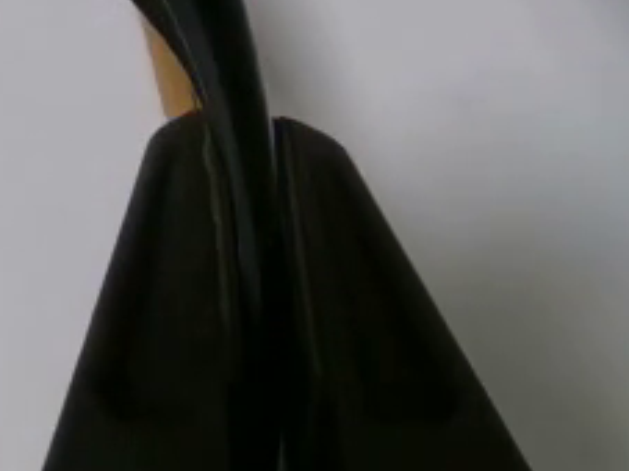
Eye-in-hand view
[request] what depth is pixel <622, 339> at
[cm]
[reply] About 18.6 centimeters from the camera.
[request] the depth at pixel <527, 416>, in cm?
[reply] Somewhere near 18.8 centimeters.
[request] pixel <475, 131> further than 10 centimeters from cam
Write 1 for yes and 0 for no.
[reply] 1
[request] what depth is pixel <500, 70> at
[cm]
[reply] Somewhere near 18.4 centimeters.
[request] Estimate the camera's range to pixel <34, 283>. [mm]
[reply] Depth: 184 millimeters.
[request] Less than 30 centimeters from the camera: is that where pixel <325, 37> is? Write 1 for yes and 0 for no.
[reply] 1
